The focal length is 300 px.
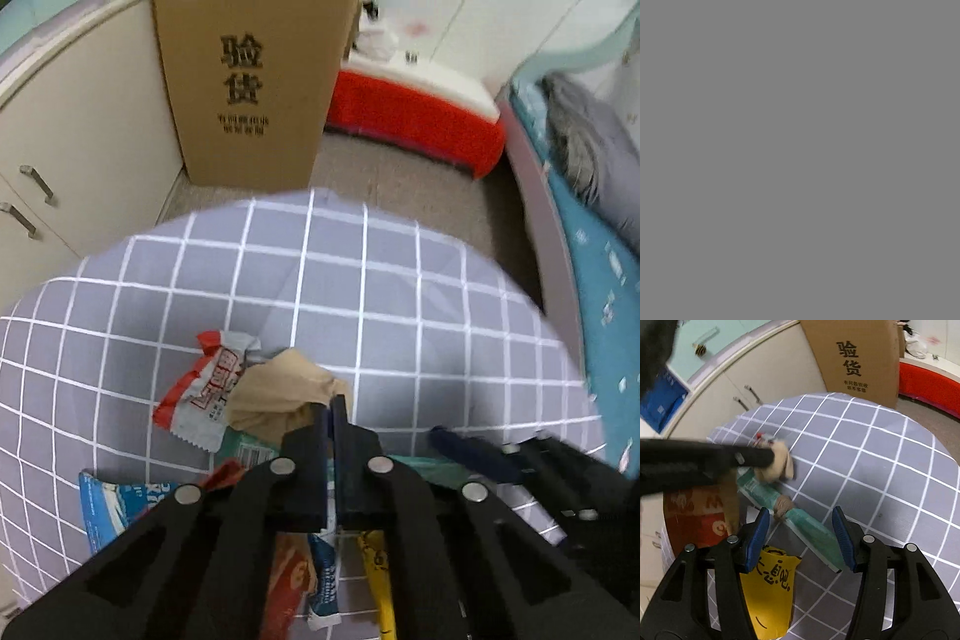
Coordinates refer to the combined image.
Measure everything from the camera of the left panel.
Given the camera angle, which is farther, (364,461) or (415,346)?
(415,346)

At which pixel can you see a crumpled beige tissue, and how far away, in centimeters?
(284,389), 13.6 centimeters

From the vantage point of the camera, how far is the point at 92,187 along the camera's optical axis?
1.516 feet

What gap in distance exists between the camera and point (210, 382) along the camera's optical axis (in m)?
0.15

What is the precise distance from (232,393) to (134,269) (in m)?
0.10

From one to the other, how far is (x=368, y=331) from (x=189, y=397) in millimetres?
108

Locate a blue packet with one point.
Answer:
[112,503]

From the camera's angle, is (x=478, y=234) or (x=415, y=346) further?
(x=478, y=234)

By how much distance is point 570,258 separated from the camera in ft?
2.21

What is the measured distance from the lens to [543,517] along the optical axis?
6.25 inches

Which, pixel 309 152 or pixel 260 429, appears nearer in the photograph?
pixel 260 429

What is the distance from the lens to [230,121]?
699 mm

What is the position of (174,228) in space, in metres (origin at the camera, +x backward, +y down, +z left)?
(-0.174, -0.060, 0.094)

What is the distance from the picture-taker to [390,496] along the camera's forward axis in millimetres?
66

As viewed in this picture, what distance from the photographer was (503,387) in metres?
0.18

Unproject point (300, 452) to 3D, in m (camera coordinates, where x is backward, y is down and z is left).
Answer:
(-0.087, 0.041, 0.006)

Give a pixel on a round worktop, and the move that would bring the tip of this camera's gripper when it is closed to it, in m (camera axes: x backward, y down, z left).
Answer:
(422, 305), offset (-0.058, -0.048, -0.064)

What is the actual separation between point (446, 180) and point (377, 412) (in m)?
1.35

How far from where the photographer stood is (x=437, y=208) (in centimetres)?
112.6

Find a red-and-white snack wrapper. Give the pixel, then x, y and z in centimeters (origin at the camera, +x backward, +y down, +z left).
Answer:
[206, 389], at (-15.0, 3.7, 6.1)

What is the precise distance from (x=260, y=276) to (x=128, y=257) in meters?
0.09
